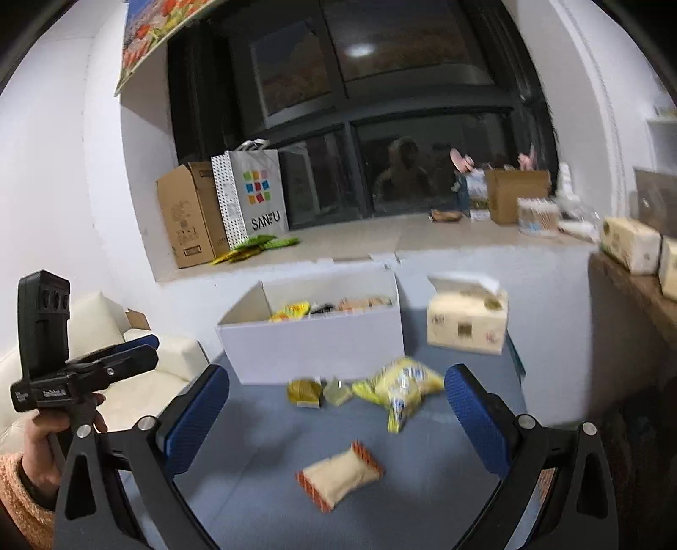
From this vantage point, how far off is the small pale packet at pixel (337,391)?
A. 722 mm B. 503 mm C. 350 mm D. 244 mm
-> C.
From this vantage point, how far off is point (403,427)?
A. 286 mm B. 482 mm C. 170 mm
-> A.
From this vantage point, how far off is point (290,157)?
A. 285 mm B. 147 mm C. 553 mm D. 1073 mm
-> D.
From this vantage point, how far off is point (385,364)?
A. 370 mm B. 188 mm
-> A.
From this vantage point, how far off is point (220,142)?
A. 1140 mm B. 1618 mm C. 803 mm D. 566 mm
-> A.
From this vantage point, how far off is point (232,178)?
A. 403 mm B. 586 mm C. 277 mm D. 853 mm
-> D.
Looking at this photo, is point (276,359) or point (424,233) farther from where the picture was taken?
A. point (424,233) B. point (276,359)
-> A.
